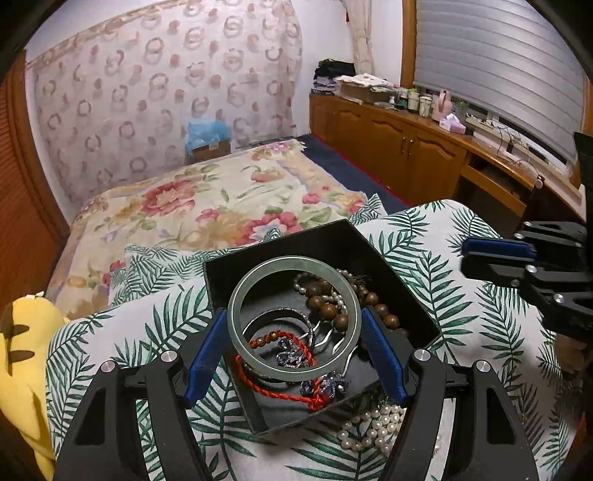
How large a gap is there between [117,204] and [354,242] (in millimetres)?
1149

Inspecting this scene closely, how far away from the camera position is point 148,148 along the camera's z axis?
1.407m

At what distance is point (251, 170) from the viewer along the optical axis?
1.028 m

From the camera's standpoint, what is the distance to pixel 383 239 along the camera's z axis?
0.852 feet

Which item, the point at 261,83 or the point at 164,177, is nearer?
the point at 164,177

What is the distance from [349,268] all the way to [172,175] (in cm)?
113.7

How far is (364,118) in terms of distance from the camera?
138.4 cm

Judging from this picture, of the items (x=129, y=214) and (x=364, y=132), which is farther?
(x=364, y=132)

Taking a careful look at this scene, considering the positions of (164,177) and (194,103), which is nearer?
(164,177)

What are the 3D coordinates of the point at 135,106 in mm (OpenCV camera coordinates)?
(-1213, -1102, 1134)

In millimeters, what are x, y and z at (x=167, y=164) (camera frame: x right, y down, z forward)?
(-1072, -730, 1585)

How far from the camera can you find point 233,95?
1.496 metres

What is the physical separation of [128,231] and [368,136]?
5.133 ft

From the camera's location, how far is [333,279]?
0.428 feet

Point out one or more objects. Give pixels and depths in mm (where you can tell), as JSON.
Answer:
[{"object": "leaf-print cloth", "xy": [426, 266], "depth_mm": 231}, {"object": "black box", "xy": [326, 241], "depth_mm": 200}, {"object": "pearl strand", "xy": [374, 429]}, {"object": "silver bangle", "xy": [278, 318]}, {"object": "red cord", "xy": [282, 389]}]

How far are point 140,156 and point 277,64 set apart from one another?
135.6 centimetres

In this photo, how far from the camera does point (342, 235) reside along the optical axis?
0.202m

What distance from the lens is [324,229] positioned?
0.192 m
